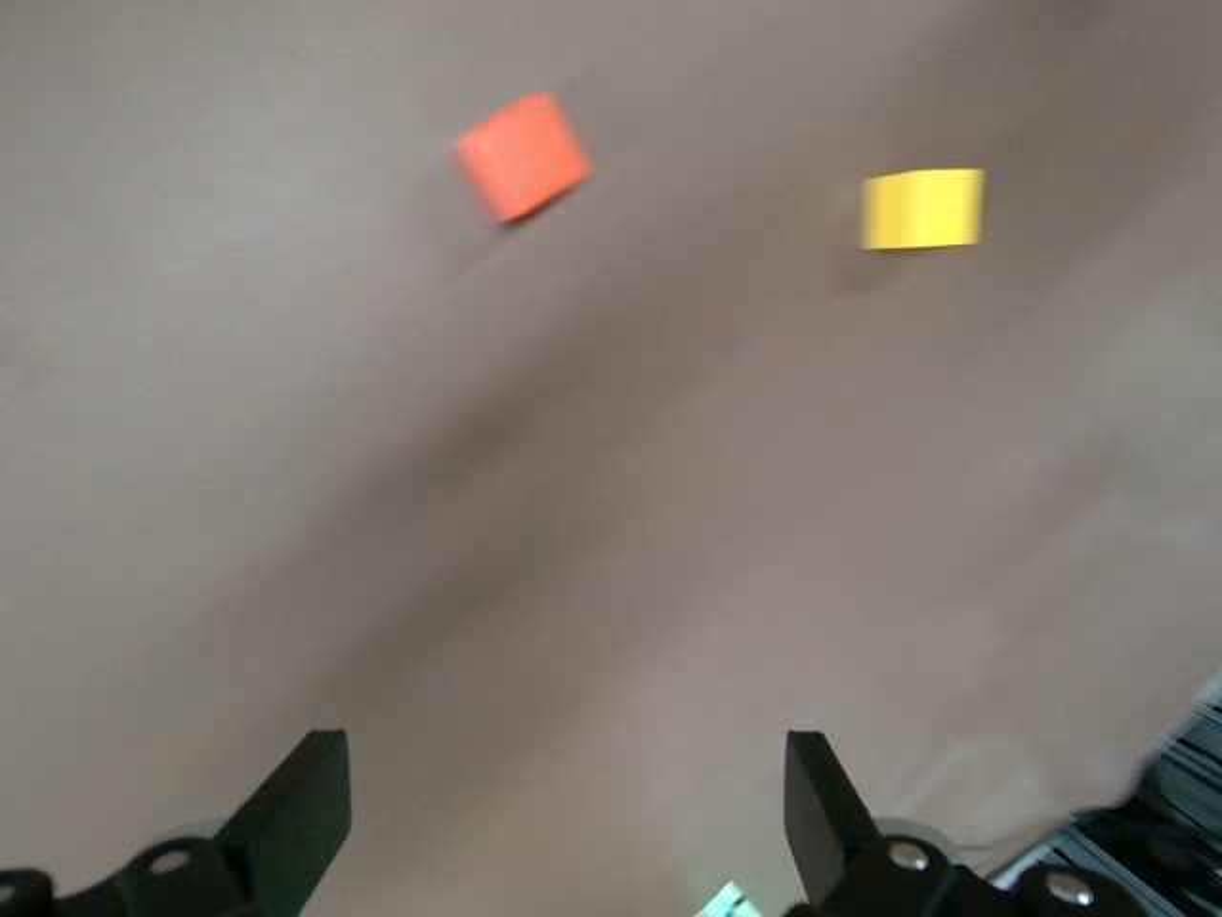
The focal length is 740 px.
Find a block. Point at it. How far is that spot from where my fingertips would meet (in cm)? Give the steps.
Where the fingertips would meet: at (570, 747), depth ≈ 16.4 cm
Block: at (520, 157), depth ≈ 39.7 cm
Ahead = object depth - fingertip depth = 39.7 - 16.4 = 23.3 cm
Right of the fingertips ≈ -4.2 cm
Down from the fingertips ≈ -22.9 cm
Straight-line distance = √(ahead² + right² + down²) = √(23.3² + (-4.2)² + (-22.9)²) = 32.9 cm
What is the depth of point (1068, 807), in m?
0.78
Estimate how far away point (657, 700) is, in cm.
57.3
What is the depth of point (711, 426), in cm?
53.1
